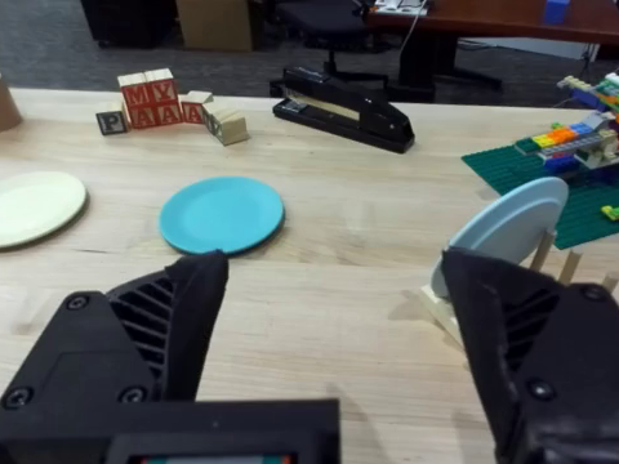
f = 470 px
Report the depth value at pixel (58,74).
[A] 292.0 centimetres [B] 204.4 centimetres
[A] 292.0 centimetres

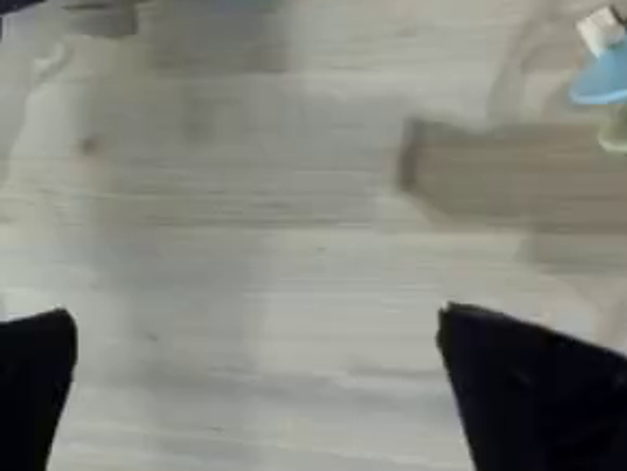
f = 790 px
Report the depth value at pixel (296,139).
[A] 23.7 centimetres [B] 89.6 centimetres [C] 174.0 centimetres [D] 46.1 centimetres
[D] 46.1 centimetres

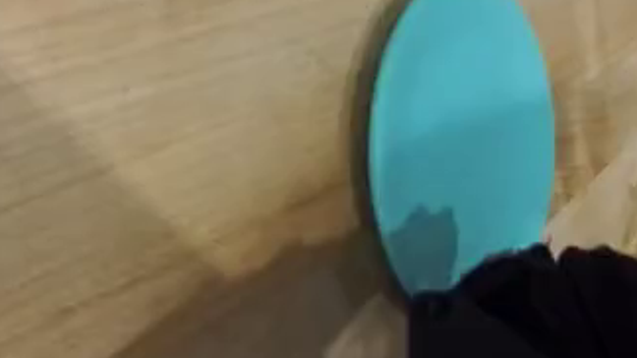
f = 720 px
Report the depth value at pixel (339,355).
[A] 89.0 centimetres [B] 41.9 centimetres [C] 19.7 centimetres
[C] 19.7 centimetres

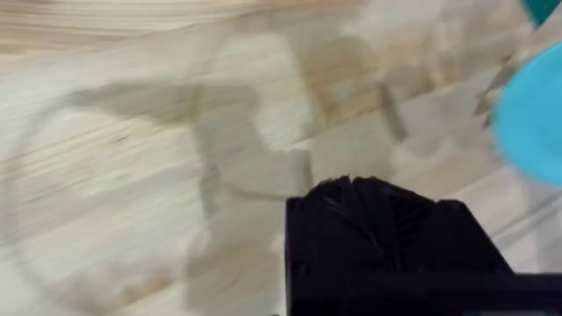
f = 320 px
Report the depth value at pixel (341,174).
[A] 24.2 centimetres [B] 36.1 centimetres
[B] 36.1 centimetres

